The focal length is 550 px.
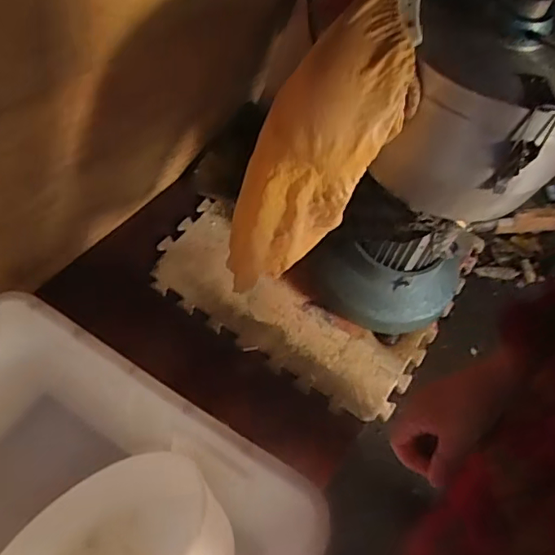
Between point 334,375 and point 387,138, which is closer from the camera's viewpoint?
point 387,138

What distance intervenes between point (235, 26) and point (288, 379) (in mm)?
629

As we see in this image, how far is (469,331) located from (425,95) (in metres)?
0.929

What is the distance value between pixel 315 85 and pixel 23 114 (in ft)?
1.233

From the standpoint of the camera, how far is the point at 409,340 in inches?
42.37

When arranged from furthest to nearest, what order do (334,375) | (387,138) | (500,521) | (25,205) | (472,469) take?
(334,375)
(25,205)
(387,138)
(472,469)
(500,521)

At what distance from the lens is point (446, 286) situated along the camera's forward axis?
1059 millimetres

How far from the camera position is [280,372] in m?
1.022

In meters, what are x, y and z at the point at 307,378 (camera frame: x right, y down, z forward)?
(0.055, 0.185, 1.012)

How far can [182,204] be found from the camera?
1.138 m

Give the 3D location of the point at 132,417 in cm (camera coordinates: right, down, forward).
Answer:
(-20.0, 19.3, 75.4)

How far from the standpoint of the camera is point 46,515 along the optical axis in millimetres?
768

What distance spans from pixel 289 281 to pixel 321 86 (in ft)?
1.560

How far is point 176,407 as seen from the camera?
69.0 cm

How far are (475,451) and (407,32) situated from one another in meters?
0.481

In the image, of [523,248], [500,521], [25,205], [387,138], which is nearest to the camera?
[500,521]

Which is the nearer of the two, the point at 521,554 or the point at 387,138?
the point at 521,554

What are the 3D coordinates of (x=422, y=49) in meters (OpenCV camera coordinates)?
(0.170, -0.268, 0.660)

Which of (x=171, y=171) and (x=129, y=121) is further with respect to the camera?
(x=171, y=171)

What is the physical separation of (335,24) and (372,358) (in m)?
0.602

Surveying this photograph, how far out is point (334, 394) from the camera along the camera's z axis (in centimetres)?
100.4

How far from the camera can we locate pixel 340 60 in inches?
25.54

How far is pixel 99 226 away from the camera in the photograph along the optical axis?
3.461 feet
